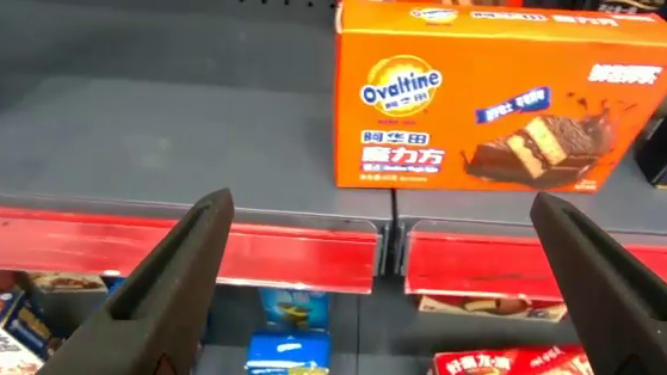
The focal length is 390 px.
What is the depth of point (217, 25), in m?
0.398
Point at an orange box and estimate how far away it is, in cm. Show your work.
Location: (501, 102)
Edge pixels: (334, 92), (663, 98)
Size in the image = √((663 - 334)² + (98 - 92)²) = 329 px
Actual size ≈ 17.6 cm
Depth = focal length × actual size / size in the image = 390 × 17.6 / 329 = 20.9 cm
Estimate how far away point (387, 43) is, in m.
0.184
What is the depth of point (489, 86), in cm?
20.1
